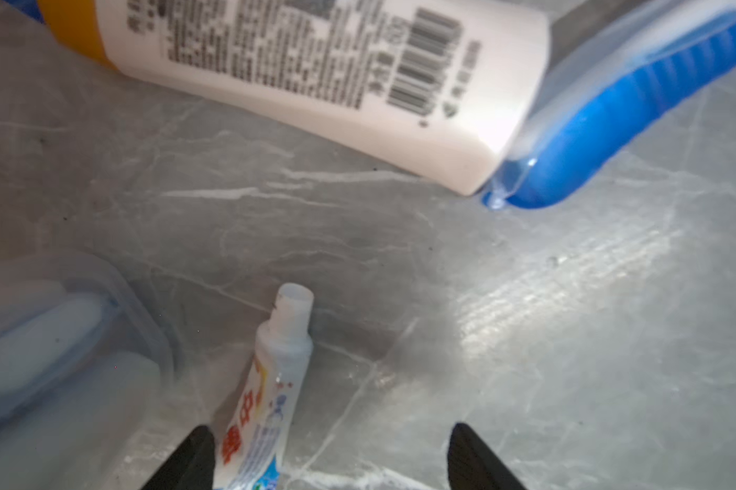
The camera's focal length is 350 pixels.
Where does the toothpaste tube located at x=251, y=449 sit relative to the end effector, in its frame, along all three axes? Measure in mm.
left 25 mm, down 14 mm, forward 8 mm
